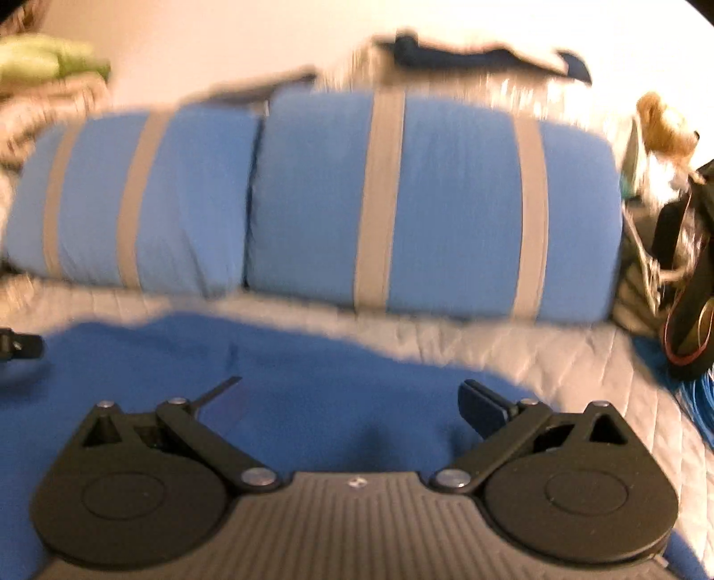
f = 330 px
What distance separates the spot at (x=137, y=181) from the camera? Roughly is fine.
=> around 0.41 metres
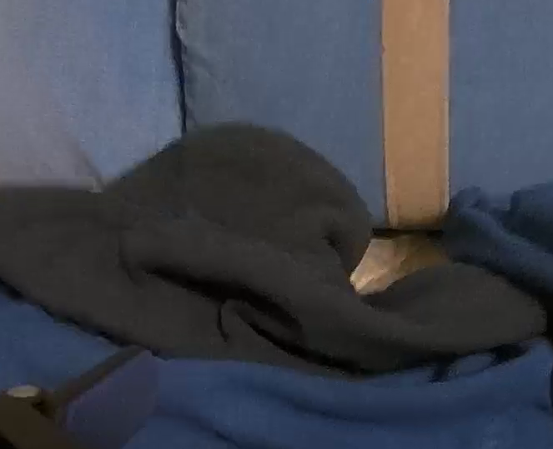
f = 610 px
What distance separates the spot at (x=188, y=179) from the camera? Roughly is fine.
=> around 0.39 metres
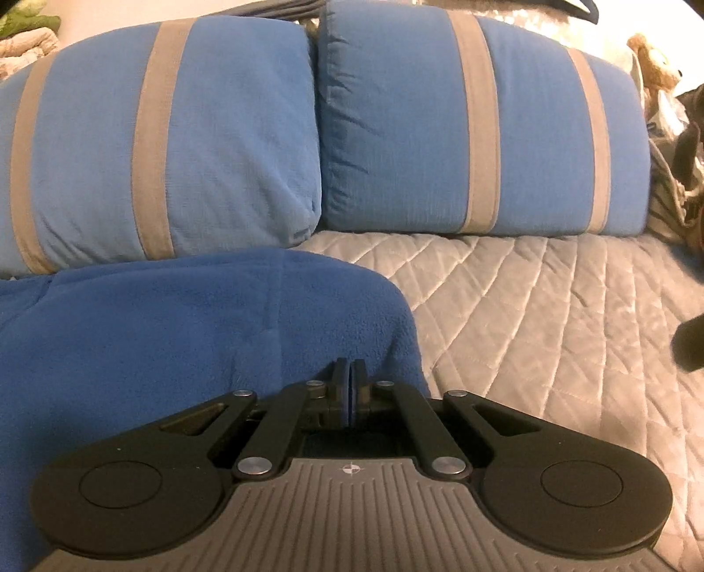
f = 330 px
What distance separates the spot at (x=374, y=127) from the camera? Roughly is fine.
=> around 0.31 metres
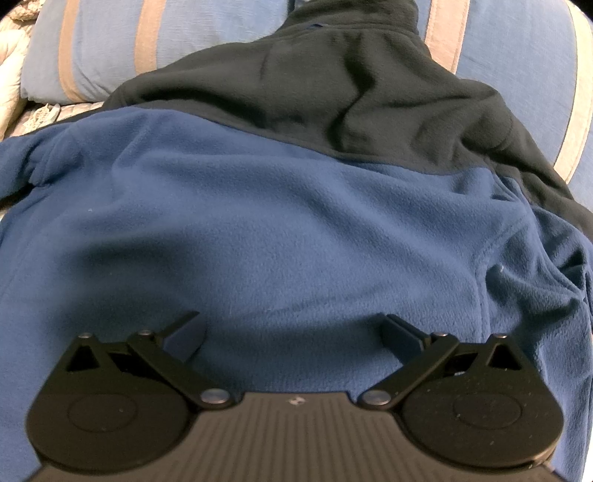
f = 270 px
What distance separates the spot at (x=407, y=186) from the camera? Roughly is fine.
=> around 0.16 metres
